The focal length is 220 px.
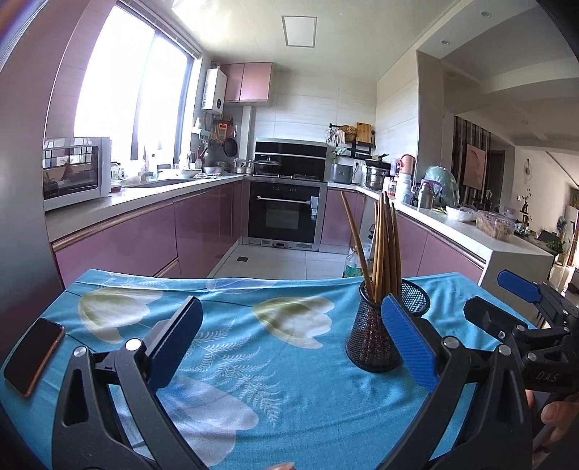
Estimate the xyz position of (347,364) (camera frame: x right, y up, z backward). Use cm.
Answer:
(6.9, -16.4, -23.7)

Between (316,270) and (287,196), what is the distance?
84.7 centimetres

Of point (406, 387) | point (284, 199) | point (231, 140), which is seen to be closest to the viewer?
point (406, 387)

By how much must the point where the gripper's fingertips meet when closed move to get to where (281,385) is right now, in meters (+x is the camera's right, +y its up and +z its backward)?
(-0.011, -0.132, -0.073)

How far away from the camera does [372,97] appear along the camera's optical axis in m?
2.495

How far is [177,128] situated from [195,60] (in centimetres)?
84.4

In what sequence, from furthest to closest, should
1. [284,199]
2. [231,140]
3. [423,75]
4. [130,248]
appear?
1. [231,140]
2. [284,199]
3. [423,75]
4. [130,248]

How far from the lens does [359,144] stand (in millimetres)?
2668

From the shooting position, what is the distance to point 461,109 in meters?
2.300

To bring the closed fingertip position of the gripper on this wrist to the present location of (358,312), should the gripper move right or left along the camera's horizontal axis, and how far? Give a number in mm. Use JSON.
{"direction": "right", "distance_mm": 81}

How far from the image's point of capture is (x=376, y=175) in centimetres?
199.5

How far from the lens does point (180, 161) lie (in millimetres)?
2074

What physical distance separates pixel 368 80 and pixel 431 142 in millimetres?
1597

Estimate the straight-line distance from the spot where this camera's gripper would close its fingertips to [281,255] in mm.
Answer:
2259

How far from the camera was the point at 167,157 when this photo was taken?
6.334 ft

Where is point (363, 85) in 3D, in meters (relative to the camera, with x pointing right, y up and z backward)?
(0.987, 2.041, -2.444)

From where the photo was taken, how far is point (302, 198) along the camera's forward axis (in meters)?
2.370

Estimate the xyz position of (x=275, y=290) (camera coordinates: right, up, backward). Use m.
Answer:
(-0.028, -0.099, -0.380)

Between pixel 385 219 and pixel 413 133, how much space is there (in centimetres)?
181.8

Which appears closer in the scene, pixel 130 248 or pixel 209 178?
pixel 130 248

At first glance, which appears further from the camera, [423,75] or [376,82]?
[376,82]

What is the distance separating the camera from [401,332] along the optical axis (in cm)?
8.6

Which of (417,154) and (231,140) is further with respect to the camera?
(231,140)

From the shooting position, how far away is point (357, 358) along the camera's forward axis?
23.8 cm

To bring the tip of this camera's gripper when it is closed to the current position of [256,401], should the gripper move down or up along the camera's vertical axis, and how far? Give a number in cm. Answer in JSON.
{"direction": "down", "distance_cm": 13.8}

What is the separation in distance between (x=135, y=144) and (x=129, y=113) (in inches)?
10.94

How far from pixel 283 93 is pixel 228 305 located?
2959 mm
